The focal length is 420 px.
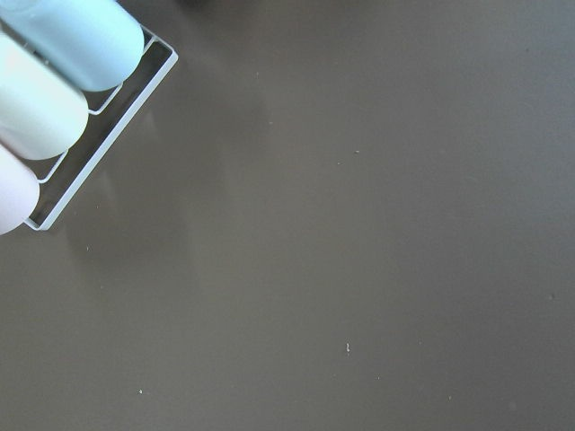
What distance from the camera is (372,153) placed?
41.2 centimetres

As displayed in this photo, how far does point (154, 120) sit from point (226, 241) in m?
0.141

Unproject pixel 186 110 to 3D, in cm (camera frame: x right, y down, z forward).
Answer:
(-10.2, -10.8, 42.0)

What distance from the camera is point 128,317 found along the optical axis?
1.357ft

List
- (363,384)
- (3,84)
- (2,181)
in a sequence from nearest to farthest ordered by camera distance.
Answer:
1. (3,84)
2. (2,181)
3. (363,384)

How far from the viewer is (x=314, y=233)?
0.411 metres

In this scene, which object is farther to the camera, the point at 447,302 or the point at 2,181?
the point at 447,302

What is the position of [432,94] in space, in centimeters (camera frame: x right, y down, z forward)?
(14.3, -12.2, 41.2)

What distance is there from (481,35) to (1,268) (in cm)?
53.3

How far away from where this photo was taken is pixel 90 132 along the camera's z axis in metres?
0.420

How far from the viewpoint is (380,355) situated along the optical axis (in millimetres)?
405

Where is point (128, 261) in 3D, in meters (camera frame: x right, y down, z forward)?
(-0.159, 0.044, 0.416)

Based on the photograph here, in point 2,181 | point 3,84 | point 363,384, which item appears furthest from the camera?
point 363,384

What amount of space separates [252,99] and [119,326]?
262mm

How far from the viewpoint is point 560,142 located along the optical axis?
406 mm

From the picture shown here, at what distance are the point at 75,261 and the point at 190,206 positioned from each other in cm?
12.9

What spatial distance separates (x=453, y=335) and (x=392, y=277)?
8.0 centimetres

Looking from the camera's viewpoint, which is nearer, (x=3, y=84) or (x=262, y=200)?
(x=3, y=84)

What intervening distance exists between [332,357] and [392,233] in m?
0.134

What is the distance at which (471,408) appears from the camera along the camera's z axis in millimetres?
400

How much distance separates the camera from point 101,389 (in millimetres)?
412

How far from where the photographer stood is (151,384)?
0.411 meters
